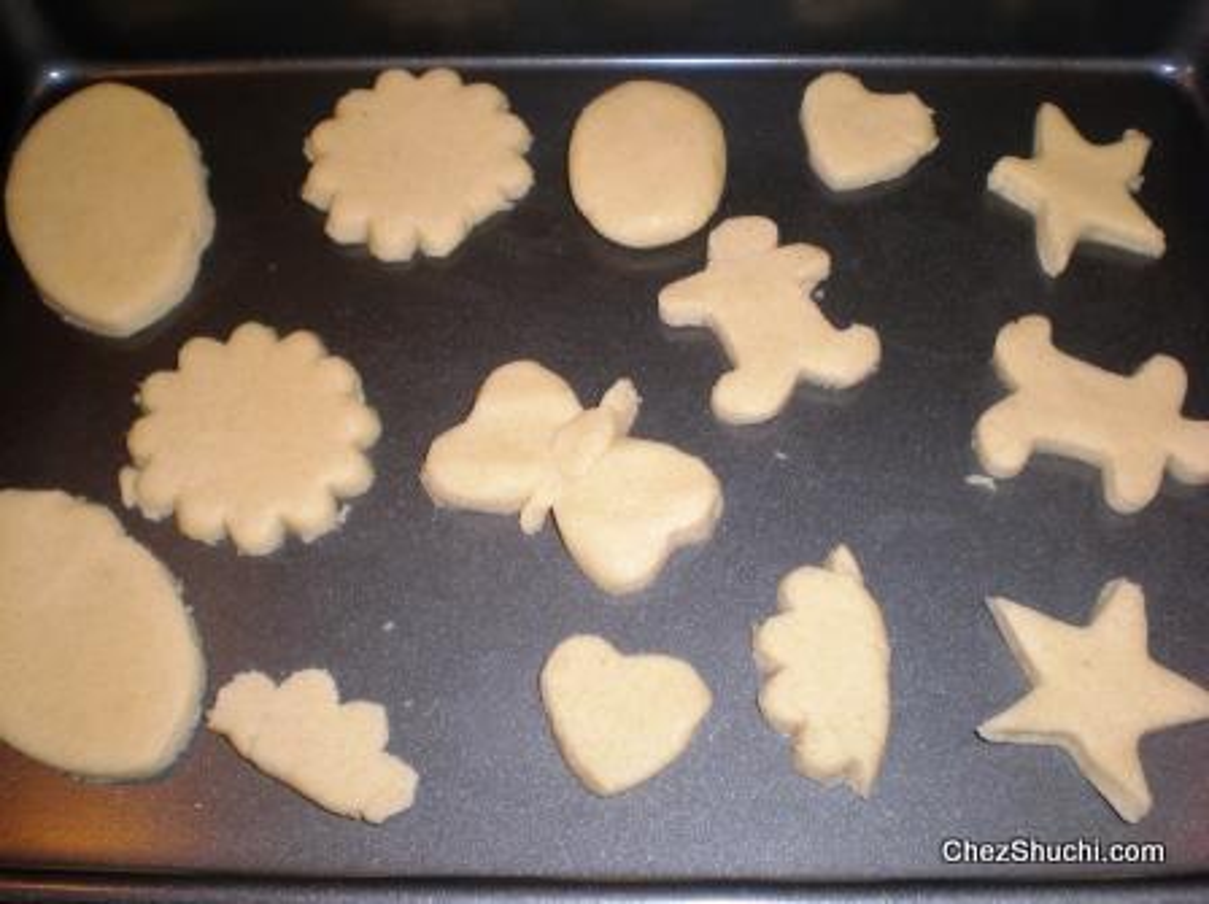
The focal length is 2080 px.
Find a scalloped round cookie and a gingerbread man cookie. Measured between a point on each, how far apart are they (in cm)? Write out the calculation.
Scalloped round cookie: at (252, 441), depth ≈ 57.0 cm
Gingerbread man cookie: at (767, 319), depth ≈ 57.7 cm
Difference in the image plane ≈ 14.6 cm
Depth difference = 57.7 - 57.0 = 0.7 cm
Distance = sqrt(difference in the image plane^2 + depth difference^2) = sqrt(14.6^2 + 0.7^2) = 14.6 cm
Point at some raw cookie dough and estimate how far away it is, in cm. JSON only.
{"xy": [576, 476], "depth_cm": 55.6}
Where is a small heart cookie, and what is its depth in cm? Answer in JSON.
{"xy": [619, 711], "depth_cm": 53.6}
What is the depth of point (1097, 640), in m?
0.54
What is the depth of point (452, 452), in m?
0.56
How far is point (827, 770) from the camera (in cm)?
52.9
